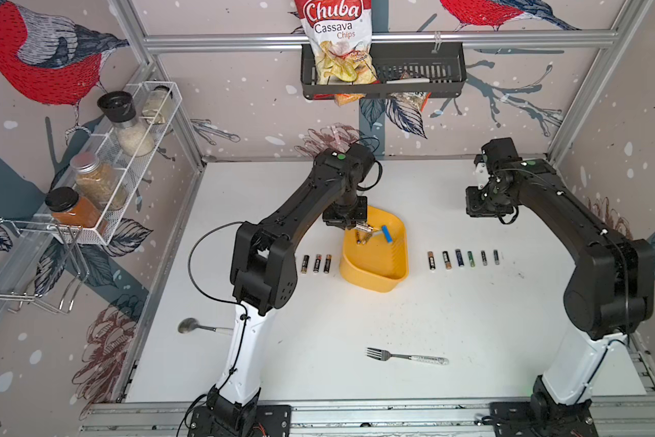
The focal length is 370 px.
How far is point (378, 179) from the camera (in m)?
0.81
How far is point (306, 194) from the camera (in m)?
0.63
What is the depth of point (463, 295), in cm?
93.4
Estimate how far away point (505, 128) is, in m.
1.23
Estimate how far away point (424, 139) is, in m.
1.25
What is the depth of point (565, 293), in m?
0.55
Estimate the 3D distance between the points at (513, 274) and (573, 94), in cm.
57.9
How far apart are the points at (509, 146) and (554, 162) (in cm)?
63.5
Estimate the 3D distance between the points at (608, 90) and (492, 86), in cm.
30.6
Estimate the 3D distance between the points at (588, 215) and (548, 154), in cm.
77.9
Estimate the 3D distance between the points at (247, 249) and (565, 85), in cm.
104.1
